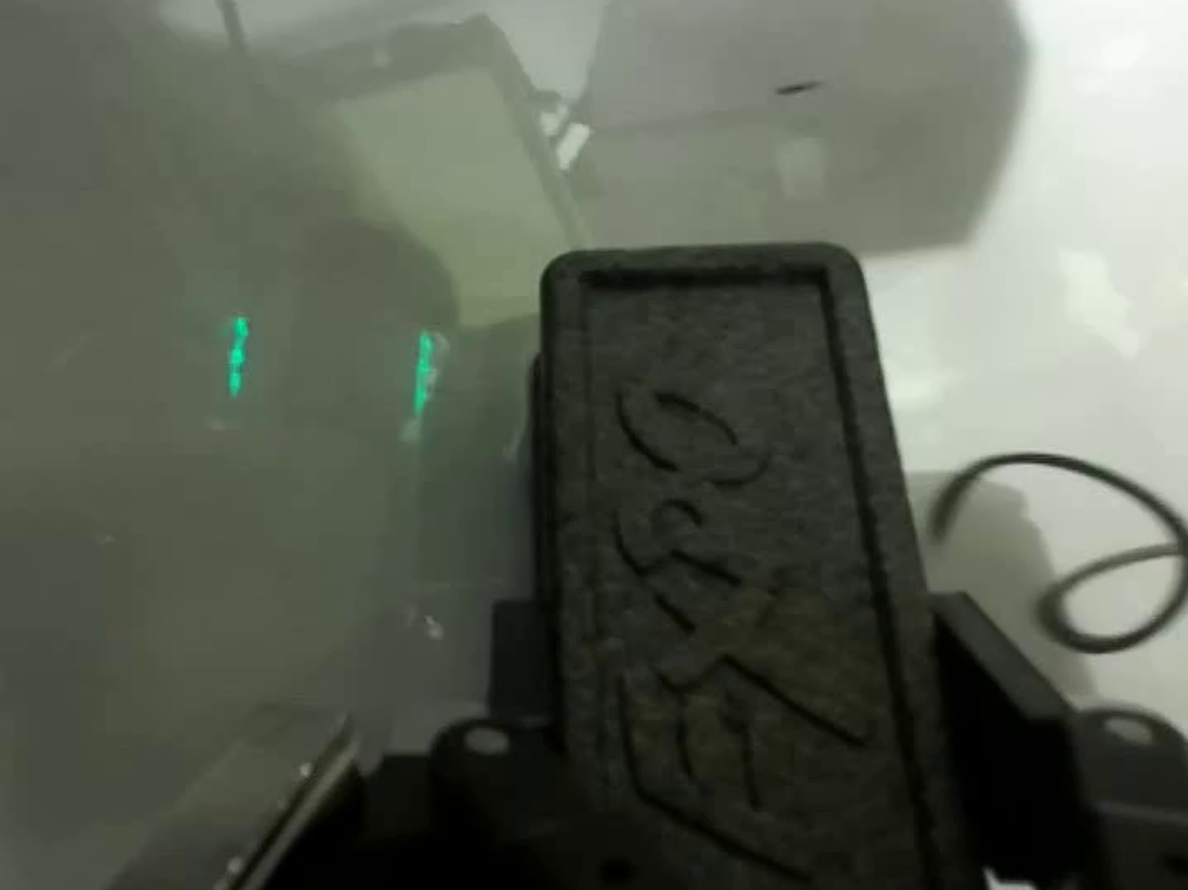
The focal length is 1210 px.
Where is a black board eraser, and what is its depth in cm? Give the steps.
Position in the image: (753, 598)
Endpoints: (548, 631), (920, 562)
Size in the image = sqrt((920 - 548)^2 + (631 - 562)^2) = 378 px
True size: about 5.0 cm
Depth = focal length * true size / size in the image = 1210 * 5.0 / 378 = 16.0 cm
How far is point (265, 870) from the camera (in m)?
0.101
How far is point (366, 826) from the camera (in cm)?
11.6
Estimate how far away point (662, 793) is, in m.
0.141
